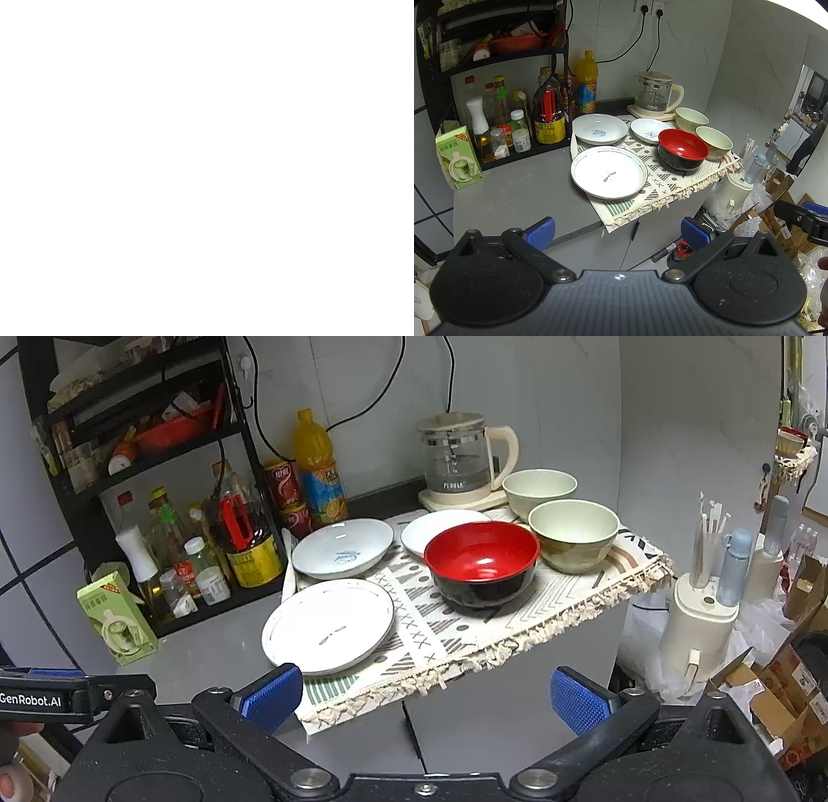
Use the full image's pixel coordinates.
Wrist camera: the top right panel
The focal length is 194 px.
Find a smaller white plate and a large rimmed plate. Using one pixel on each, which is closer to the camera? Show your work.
Smaller white plate: at (649, 130), depth ≈ 74.2 cm
Large rimmed plate: at (609, 171), depth ≈ 53.5 cm
Compare the depths: 53.5 < 74.2
Answer: large rimmed plate
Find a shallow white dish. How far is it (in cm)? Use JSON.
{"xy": [599, 129], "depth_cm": 70.7}
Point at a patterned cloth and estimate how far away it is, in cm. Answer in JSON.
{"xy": [662, 180], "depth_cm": 54.0}
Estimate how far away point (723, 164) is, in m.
0.66
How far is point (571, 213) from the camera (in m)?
0.43
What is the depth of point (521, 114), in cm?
48.9
